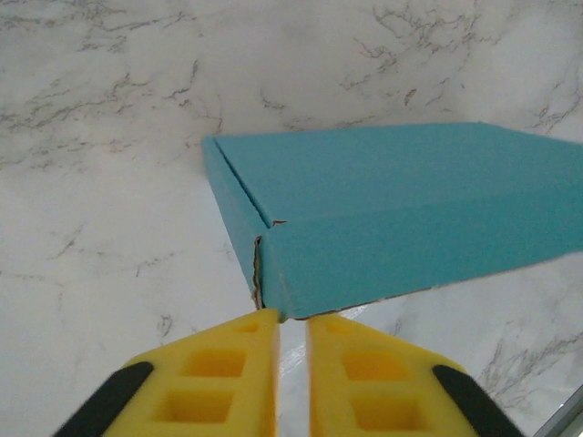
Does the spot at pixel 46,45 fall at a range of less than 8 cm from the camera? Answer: No
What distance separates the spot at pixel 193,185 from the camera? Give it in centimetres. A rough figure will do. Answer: 21 cm
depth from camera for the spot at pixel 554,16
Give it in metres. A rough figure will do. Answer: 0.29 m
